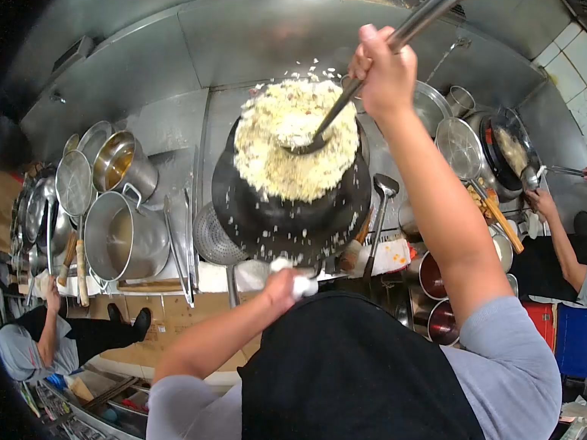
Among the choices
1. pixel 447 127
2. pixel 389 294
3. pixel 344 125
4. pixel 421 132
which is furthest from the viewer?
pixel 389 294

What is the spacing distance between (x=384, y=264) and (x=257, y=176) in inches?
20.36

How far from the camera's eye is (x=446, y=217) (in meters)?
0.27

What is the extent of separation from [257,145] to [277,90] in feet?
0.59

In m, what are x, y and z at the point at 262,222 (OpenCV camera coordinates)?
(-0.092, 0.007, 0.700)

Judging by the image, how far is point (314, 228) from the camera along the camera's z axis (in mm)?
701

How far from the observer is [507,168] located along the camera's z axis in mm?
810

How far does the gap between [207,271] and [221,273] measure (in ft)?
0.17

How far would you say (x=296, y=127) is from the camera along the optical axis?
601mm

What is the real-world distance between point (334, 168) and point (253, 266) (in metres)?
0.40

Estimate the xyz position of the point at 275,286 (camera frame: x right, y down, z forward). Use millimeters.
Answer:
(-42, 143, 490)

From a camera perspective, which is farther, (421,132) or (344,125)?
(344,125)

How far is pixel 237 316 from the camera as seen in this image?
17.19 inches

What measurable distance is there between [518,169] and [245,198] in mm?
1281

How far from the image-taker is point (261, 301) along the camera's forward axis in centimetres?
46.6

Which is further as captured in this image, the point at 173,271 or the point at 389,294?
the point at 389,294

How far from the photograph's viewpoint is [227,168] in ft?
2.16

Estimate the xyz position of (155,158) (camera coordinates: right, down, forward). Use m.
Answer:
(-0.600, -0.255, 0.853)

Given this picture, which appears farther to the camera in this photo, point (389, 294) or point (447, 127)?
point (389, 294)

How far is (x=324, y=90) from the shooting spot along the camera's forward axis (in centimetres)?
53.0

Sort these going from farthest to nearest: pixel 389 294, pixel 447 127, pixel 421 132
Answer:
pixel 389 294, pixel 447 127, pixel 421 132

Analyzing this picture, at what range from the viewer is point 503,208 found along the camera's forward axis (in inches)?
35.51

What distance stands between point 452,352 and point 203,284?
2.380 ft
